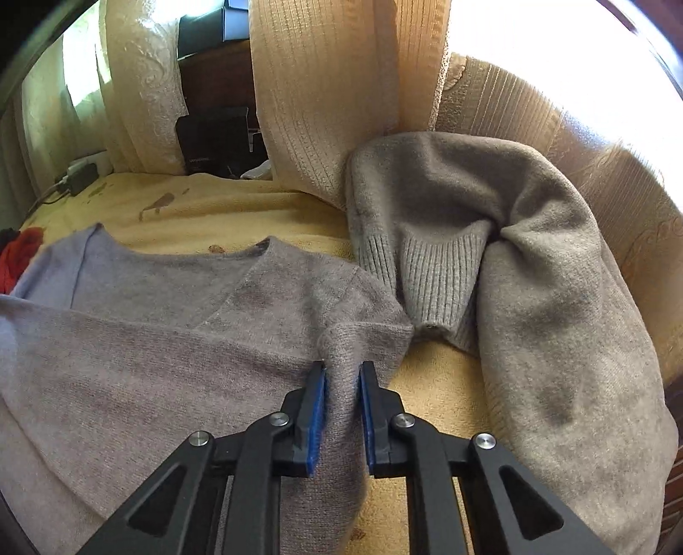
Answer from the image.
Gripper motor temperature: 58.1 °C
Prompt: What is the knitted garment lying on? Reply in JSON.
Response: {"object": "knitted garment", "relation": "on", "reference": "yellow cover"}

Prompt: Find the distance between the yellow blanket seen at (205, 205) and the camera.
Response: 8.1 inches

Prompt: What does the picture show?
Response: A two-fingered gripper is at a grey-beige knitted sweater laid on a yellow cover, with light curtains behind.

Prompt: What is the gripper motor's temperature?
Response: 58.1 °C

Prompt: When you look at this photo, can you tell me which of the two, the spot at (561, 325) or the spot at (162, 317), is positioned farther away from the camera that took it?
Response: the spot at (162, 317)

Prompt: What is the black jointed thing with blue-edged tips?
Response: a robot gripper

